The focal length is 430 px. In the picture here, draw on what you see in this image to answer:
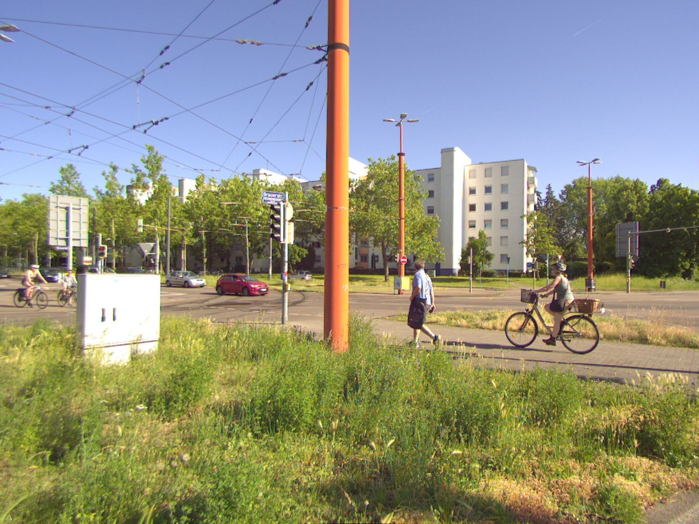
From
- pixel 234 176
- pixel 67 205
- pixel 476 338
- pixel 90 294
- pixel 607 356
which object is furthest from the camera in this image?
pixel 234 176

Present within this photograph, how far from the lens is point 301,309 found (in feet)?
56.5

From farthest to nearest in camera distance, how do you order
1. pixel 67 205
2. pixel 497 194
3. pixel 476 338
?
pixel 497 194 > pixel 67 205 > pixel 476 338

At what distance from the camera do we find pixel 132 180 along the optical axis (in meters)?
44.0

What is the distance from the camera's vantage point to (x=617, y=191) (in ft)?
248

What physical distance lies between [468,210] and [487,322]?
64015 millimetres

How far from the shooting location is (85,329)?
21.4 feet

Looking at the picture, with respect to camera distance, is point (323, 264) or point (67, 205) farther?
point (67, 205)

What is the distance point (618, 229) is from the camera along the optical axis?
4143 centimetres

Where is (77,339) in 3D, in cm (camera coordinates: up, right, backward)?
(-110, -401, -645)

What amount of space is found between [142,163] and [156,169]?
1549mm

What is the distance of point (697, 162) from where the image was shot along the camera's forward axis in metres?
6.80

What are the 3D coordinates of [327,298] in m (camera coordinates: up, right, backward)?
(-0.62, -0.39, -7.62)

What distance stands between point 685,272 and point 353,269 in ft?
163

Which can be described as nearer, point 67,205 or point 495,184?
point 67,205

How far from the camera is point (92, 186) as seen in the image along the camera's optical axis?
167ft

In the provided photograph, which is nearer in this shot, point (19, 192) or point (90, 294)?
point (90, 294)

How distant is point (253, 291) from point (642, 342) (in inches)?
971

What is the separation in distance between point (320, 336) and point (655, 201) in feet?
227

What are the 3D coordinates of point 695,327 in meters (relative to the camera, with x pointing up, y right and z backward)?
(-1.68, 9.25, -11.27)

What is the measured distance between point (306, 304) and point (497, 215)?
5808cm

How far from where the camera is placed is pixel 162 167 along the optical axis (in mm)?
47395

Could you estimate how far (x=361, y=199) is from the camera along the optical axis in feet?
181
